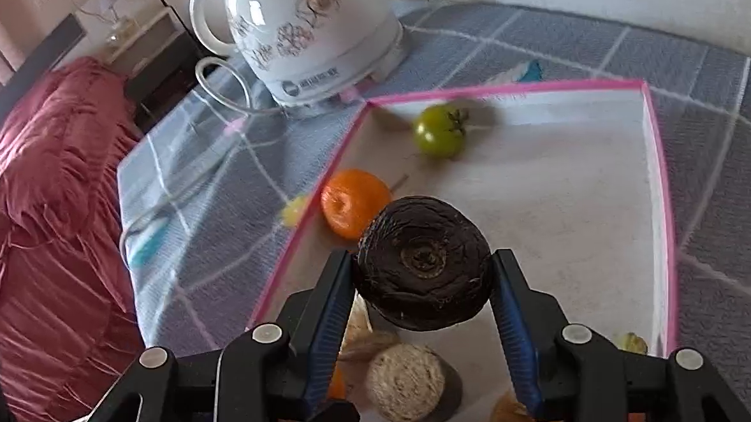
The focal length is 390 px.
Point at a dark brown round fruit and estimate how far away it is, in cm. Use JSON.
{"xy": [423, 268], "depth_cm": 10.7}
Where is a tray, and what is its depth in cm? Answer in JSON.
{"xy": [558, 173], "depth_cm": 20.8}
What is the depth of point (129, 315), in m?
0.588
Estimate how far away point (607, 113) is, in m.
0.210
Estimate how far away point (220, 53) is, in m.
0.366
